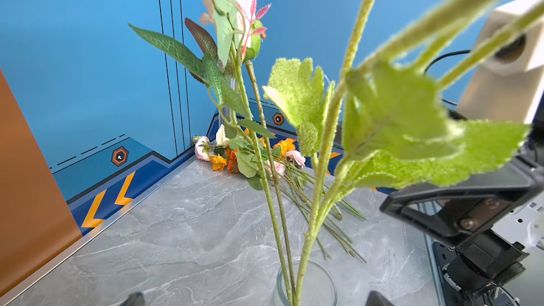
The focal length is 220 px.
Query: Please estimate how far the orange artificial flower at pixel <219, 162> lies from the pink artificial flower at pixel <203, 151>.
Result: 6.6 centimetres
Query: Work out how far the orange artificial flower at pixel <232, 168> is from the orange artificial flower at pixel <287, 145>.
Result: 21.6 centimetres
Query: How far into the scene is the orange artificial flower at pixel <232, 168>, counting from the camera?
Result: 71.0 centimetres
